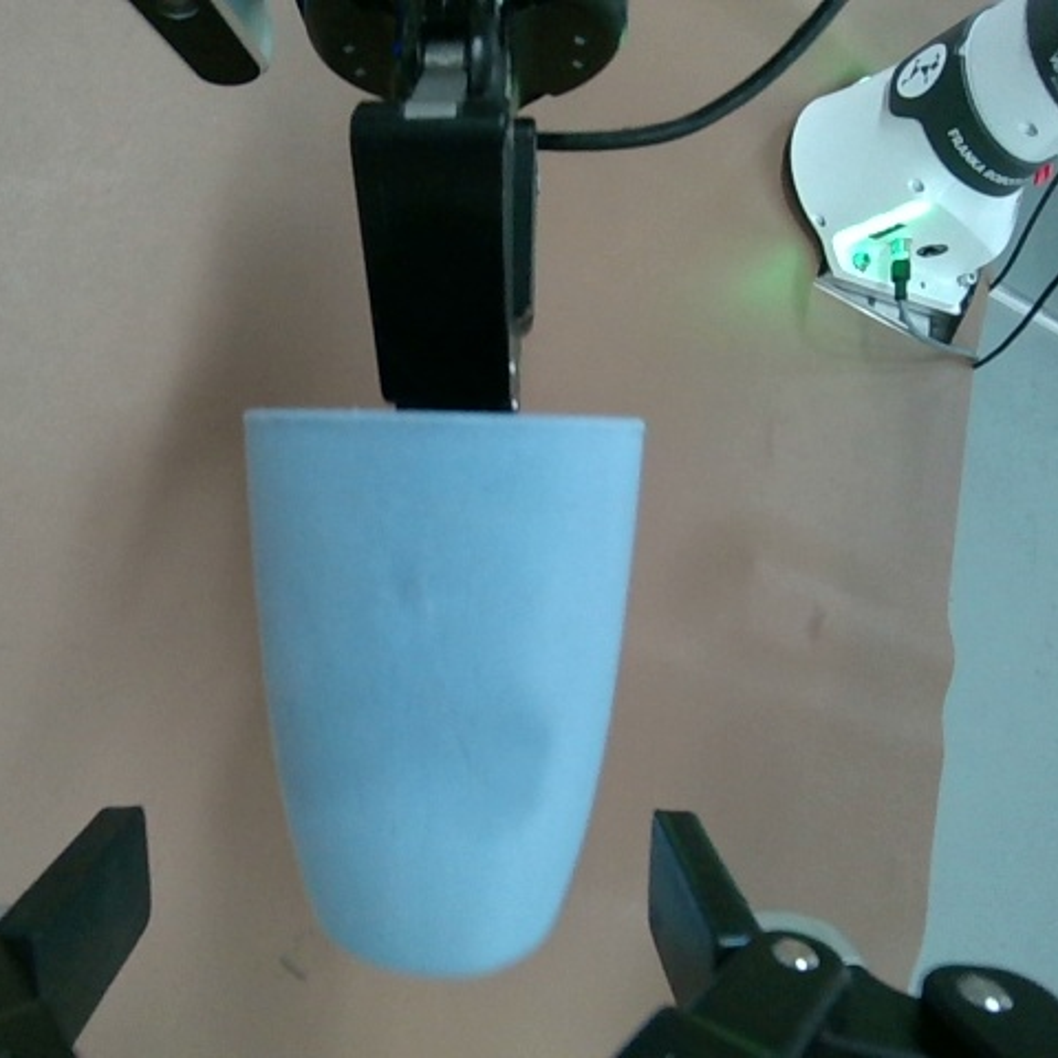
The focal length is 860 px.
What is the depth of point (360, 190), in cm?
21.3
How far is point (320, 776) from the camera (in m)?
0.218
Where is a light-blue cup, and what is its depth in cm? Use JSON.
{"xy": [441, 552], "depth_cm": 18.9}
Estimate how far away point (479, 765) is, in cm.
20.9
